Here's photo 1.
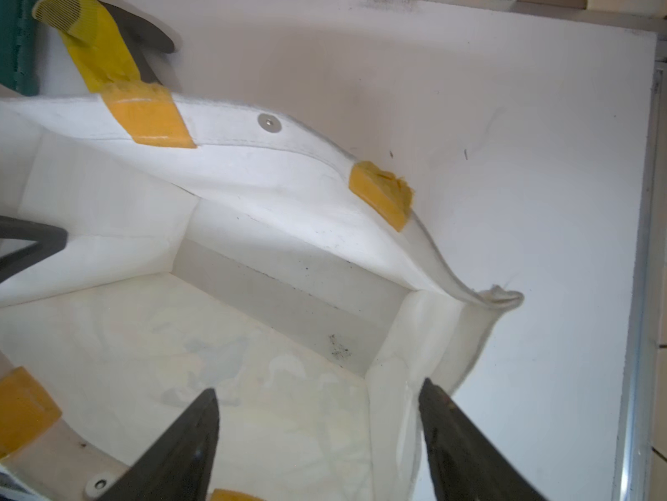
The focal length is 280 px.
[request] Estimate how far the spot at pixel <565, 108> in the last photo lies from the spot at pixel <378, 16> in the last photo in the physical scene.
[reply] 28.4 cm.
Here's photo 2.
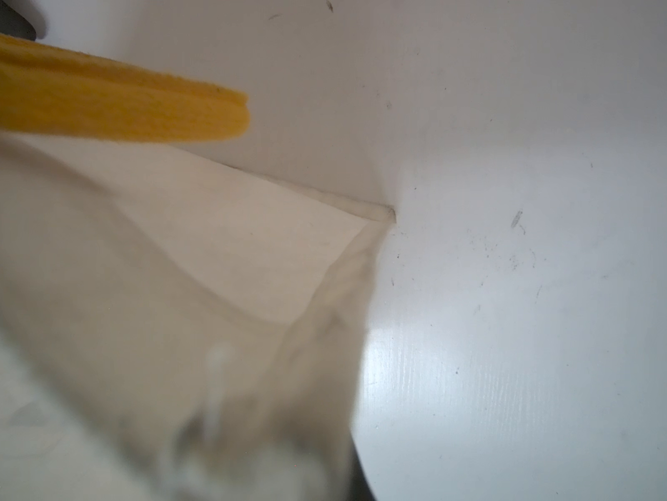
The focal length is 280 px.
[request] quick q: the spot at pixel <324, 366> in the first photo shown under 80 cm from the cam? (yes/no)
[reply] Yes.
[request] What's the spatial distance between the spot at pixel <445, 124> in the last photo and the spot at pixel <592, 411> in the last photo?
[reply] 25.0 cm.
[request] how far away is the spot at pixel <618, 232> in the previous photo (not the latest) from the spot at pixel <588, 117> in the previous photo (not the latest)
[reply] 14.9 cm.
